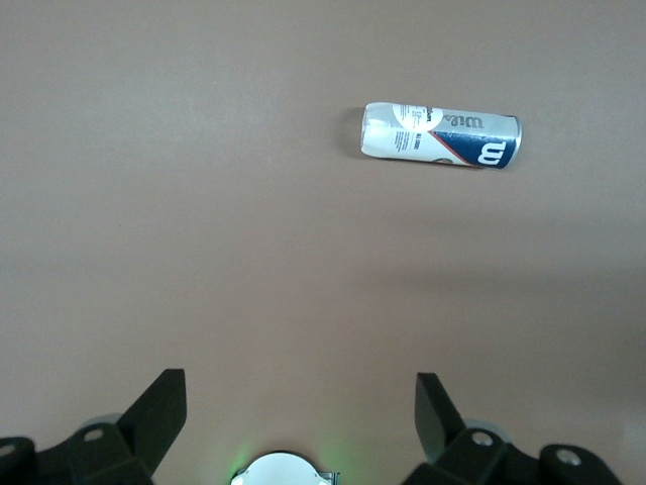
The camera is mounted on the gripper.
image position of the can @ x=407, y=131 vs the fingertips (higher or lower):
higher
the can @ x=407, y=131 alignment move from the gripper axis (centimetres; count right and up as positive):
+12, +18
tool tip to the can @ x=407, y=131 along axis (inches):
15
